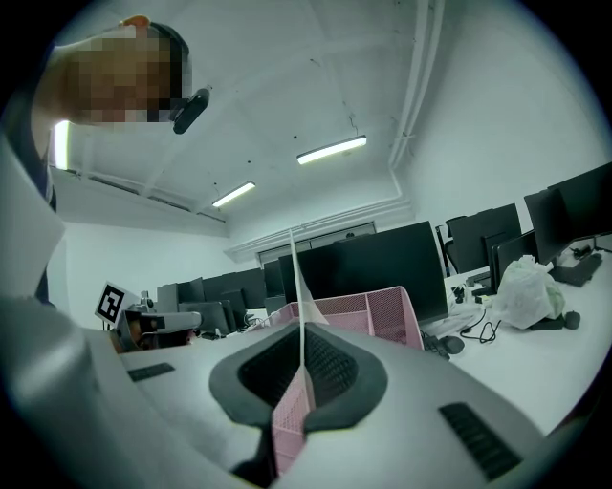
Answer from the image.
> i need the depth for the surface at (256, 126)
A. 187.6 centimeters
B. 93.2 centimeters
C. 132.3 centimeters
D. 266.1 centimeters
A
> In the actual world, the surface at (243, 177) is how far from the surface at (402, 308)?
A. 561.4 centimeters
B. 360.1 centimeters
B
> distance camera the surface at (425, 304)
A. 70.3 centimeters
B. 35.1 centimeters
B
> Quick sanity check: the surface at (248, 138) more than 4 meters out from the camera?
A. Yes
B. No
B
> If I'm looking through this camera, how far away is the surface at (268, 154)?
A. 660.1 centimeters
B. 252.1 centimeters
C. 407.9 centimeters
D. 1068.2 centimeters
B
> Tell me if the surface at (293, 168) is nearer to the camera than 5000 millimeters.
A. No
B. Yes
B
